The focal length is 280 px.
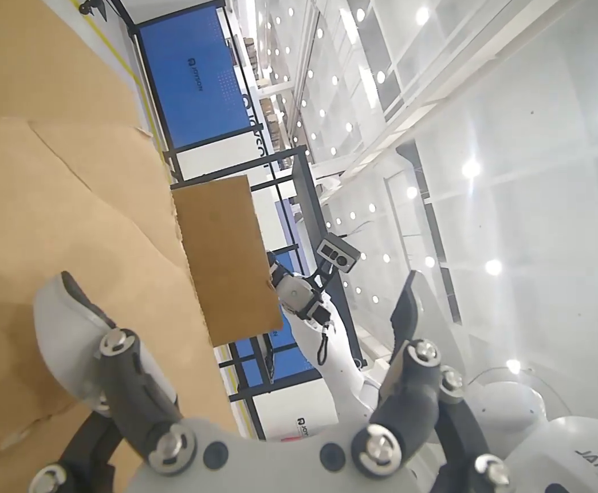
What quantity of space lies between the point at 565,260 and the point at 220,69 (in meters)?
5.07

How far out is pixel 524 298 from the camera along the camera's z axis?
14.096 feet

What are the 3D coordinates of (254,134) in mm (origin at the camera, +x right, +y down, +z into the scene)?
(-504, -1263, 3124)

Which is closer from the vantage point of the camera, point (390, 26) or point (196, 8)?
point (196, 8)

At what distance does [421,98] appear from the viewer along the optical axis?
14.487 feet

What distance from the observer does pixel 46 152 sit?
152 millimetres

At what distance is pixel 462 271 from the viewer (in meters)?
5.01

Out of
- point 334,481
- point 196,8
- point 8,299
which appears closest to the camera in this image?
point 334,481

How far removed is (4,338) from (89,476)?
76mm

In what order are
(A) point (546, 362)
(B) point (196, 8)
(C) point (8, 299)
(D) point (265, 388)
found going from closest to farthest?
1. (C) point (8, 299)
2. (D) point (265, 388)
3. (B) point (196, 8)
4. (A) point (546, 362)

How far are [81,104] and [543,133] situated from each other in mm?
5133

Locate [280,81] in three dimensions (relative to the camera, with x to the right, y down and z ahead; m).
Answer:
(-0.351, -3.206, 5.392)

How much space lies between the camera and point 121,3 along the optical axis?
102.39 inches

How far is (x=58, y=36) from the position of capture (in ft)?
0.61

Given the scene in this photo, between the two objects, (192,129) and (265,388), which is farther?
(192,129)

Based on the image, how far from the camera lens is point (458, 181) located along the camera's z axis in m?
4.77

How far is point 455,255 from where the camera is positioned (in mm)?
5052

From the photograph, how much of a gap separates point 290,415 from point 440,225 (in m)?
4.15

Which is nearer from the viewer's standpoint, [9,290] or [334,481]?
[334,481]

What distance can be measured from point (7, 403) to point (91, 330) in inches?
2.47

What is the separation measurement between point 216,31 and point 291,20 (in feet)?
7.95

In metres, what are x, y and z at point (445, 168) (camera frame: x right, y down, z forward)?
(2.502, -1.326, 4.885)

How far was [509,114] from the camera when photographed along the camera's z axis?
4.01 metres
